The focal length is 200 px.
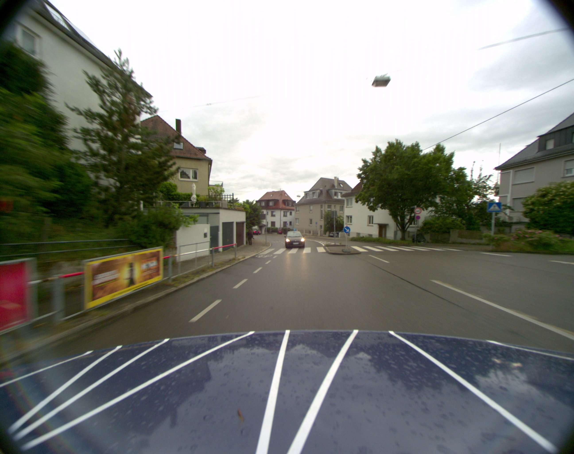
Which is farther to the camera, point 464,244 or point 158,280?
point 464,244

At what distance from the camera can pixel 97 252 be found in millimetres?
6027

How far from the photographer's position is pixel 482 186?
1943 cm

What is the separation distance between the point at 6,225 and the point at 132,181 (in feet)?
9.71

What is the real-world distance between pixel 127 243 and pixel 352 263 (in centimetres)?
858

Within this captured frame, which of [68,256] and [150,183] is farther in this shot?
[150,183]

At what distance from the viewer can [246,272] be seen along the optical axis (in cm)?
823

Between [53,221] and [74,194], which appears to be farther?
[53,221]

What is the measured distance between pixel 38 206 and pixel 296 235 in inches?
650

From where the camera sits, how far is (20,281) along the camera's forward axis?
2.76 metres

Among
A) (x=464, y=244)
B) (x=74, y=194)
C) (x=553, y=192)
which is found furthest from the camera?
(x=464, y=244)

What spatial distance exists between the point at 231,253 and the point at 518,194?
31.1 metres

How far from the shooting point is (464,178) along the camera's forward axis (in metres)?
16.3

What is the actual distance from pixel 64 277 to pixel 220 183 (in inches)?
814

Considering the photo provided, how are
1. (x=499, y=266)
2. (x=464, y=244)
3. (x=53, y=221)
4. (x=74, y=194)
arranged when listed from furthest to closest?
(x=464, y=244) → (x=499, y=266) → (x=53, y=221) → (x=74, y=194)

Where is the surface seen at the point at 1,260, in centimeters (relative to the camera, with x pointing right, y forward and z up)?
(-592, 416, -64)

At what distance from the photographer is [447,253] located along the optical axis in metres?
11.7

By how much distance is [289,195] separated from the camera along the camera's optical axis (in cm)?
6262

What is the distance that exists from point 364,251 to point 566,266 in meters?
7.91

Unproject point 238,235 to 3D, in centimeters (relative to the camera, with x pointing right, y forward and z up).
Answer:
(-430, 1738, -56)

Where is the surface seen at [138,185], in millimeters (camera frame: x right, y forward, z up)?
(-5047, 6780, 1476)

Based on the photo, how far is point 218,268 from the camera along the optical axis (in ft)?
28.4

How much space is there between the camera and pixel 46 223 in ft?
18.0
